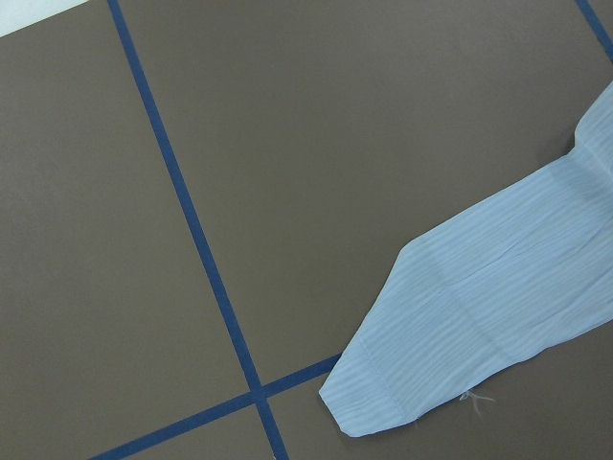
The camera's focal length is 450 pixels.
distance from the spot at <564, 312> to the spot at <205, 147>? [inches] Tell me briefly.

About 13.0in.

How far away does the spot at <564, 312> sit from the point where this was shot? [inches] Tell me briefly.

The depth is 14.1in.

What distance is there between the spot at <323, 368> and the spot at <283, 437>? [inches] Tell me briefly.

Roughly 2.4in.

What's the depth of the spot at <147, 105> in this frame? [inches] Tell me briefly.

16.0in.

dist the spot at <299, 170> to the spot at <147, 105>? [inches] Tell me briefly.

The distance is about 6.0in.

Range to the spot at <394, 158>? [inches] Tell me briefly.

Maybe 15.2in.

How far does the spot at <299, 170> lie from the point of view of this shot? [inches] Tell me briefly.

Maybe 15.3in.

